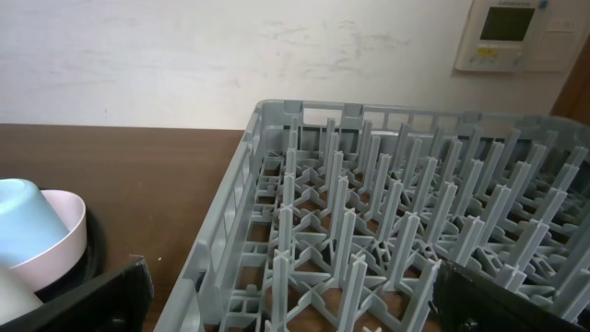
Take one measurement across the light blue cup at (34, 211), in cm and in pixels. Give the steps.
Physical size ≈ 6.5 cm
Edge pixels: (34, 183), (34, 256)
Size in pixels = 256 − 183 = 73 px
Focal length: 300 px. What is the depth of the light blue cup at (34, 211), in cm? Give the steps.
Depth = focal length × physical size ÷ size in pixels = 300 × 6.5 ÷ 73 = 26.7 cm
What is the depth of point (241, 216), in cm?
29.7
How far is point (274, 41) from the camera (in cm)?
54.3
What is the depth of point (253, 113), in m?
0.415
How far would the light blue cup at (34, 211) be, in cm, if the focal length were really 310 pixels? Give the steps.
Depth = focal length × physical size ÷ size in pixels = 310 × 6.5 ÷ 73 = 27.6 cm
